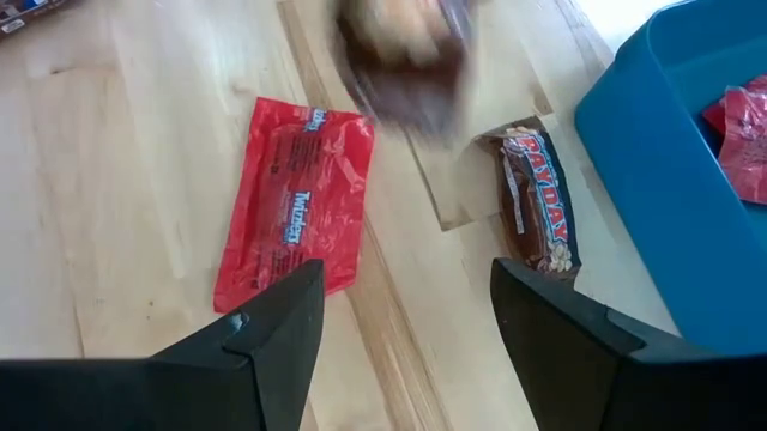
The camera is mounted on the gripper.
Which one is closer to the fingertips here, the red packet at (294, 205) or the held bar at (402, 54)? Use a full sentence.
Given the red packet at (294, 205) and the held bar at (402, 54), the closer one to the gripper is the red packet.

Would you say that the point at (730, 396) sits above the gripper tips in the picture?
No.

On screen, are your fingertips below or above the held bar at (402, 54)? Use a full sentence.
In the photo, the fingertips are below the held bar at (402, 54).

